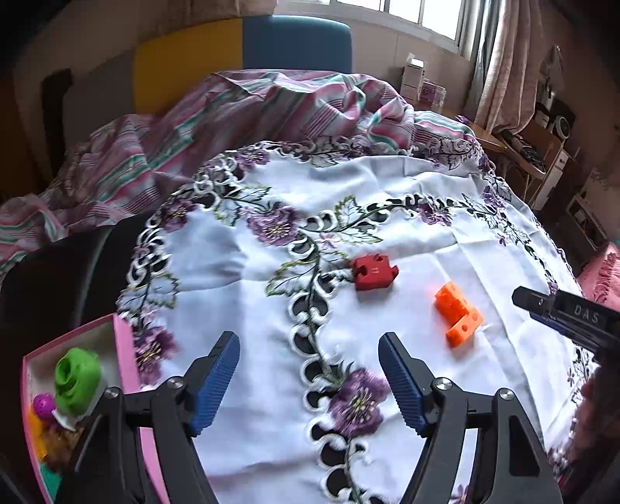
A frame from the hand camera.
A string stretched from the pink box at (124, 349) to the orange L-shaped block at (457, 315) would measure 31.8 cm.
As far as I can tell, the pink box at (124, 349) is 15.0 cm from the camera.
Of the white embroidered cloth at (387, 216) and the red block at (374, 272), the one farther from the camera is the white embroidered cloth.
The distance from the camera to the orange L-shaped block at (457, 315) is 20.9 cm.
Comparing pixel (493, 285) with pixel (169, 336), the object at greater depth is pixel (493, 285).
